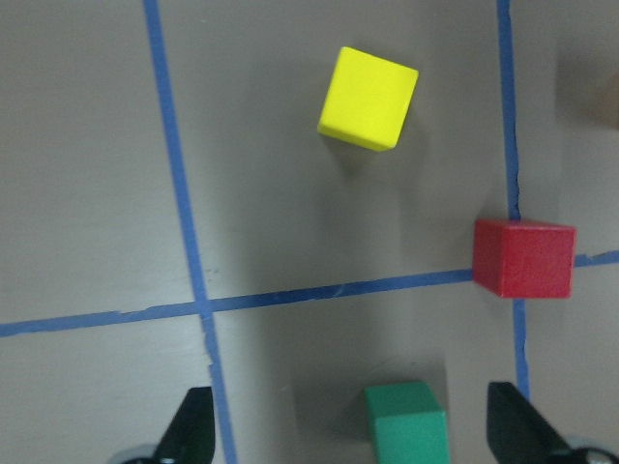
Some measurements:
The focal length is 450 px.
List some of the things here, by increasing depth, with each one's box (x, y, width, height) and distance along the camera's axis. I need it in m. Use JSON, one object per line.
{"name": "yellow cube", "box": [318, 47, 101, 104], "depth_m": 0.274}
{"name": "red cube", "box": [473, 219, 103, 80], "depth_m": 0.292}
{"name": "green cube", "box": [366, 382, 84, 82], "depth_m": 0.306}

